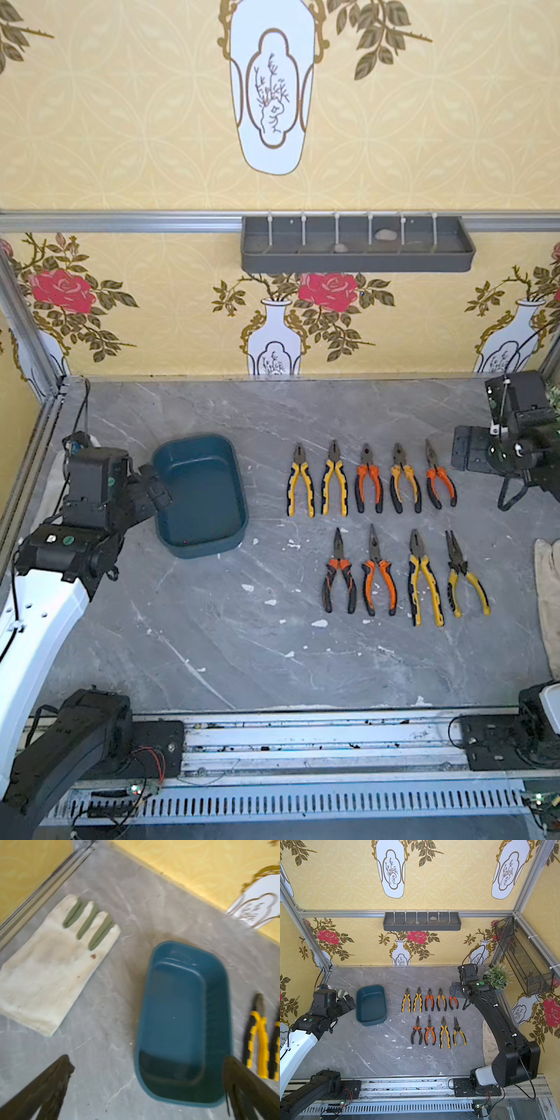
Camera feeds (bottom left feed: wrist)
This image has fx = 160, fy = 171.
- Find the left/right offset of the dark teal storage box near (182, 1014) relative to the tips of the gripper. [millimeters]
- Roughly 77 mm to the right.
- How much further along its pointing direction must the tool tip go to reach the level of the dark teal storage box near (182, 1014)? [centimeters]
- Roughly 19.3 cm.
